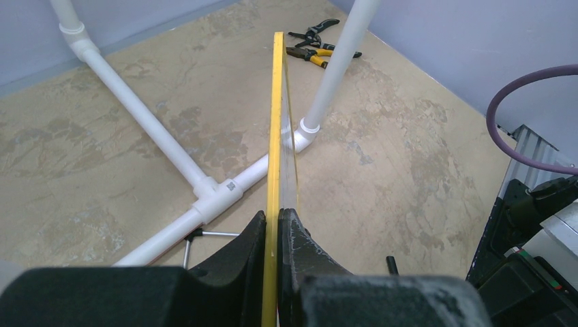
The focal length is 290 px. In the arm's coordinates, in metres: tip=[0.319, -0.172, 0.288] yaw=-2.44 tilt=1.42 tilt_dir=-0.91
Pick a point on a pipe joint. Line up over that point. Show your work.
Pipe joint: at (219, 194)
Going straight down, the gripper lands at: (277, 214)
Gap right in the image ≈ -0.040 m
Gap up in the image ≈ 0.125 m
Image right, in the arm's axes = (cos(yaw), sin(yaw)) = (cos(-2.44), sin(-2.44)) = (-0.764, -0.645)
Image up, in the arm's axes = (-sin(yaw), cos(yaw)) = (0.645, -0.764)
Move = gap right × image right + gap up × image up = -0.040 × (-0.764, -0.645) + 0.125 × (0.645, -0.764) = (0.111, -0.070) m
Goal = tip + move = (0.319, -0.172) + (0.111, -0.070) = (0.430, -0.242) m
Length of the move = √(0.111² + (-0.070)²) = 0.131 m
Lined up already (within 0.02 m)? 0.131 ≥ 0.02, so no
